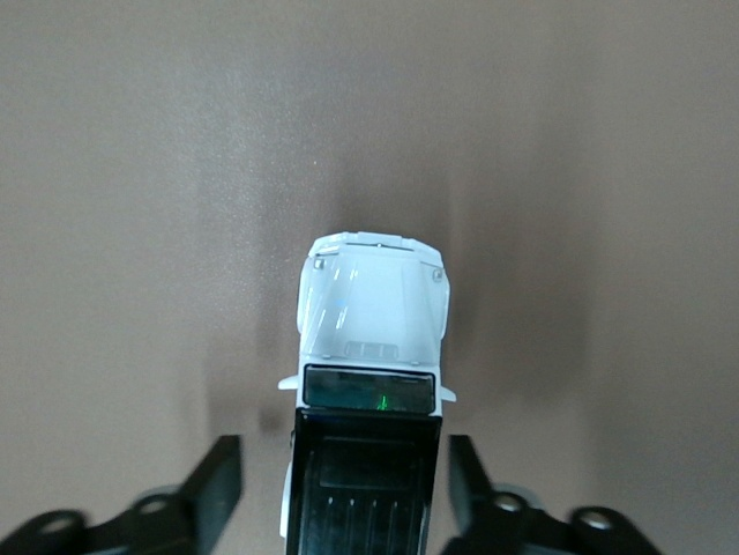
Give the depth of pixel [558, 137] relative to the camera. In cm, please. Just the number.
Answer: 17.0
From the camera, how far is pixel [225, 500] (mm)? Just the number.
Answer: 140
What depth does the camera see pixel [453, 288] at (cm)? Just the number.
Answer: 17.4
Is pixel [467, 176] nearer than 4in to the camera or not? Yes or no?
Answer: no
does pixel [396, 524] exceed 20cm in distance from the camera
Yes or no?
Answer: no
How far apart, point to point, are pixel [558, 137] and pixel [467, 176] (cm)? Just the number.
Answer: 3.8
